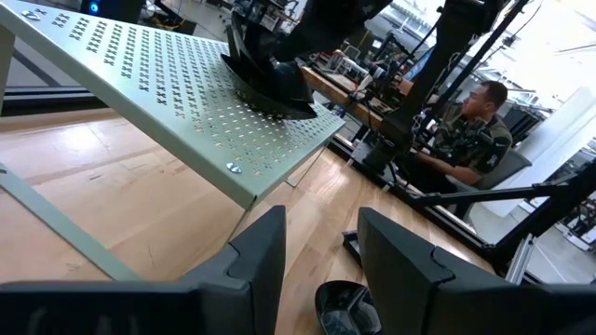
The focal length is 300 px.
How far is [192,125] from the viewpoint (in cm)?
20.5

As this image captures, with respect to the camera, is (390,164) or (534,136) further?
(534,136)

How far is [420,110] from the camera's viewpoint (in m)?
0.663

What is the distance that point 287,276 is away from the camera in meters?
0.347

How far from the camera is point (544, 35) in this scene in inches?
147.57

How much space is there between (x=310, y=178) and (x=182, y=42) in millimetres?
340

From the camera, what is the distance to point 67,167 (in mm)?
308

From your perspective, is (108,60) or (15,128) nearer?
(108,60)

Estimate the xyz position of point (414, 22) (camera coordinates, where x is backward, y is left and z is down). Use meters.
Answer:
(-3.598, -1.377, -1.779)

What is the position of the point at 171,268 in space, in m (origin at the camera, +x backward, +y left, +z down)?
(-0.279, 0.119, 0.091)

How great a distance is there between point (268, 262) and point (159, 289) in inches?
1.49

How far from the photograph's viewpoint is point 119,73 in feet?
0.690

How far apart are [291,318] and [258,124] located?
7.71 inches

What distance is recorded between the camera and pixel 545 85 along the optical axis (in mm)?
3839

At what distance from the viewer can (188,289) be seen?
3.5 cm

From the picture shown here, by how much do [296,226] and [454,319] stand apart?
0.389 metres

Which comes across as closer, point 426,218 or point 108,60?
point 108,60

